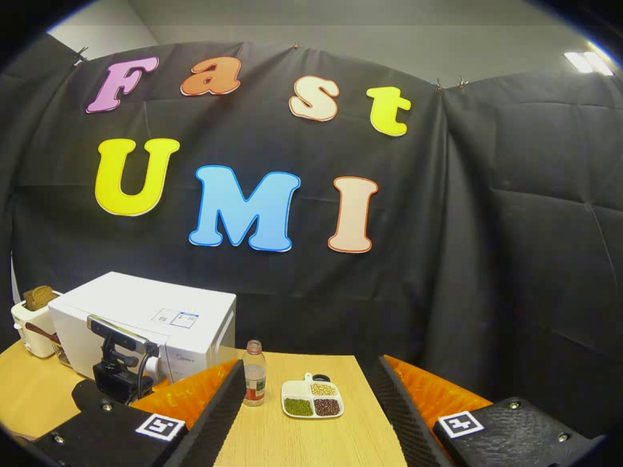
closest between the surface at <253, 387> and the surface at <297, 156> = the surface at <253, 387>
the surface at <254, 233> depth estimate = 32.6 in
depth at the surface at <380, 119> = 34.2 in
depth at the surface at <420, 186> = 34.8 in
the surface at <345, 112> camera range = 33.4 in
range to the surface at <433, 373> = 24.9 in
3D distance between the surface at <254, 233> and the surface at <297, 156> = 12.8 in
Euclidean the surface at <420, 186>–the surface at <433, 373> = 29.1 in
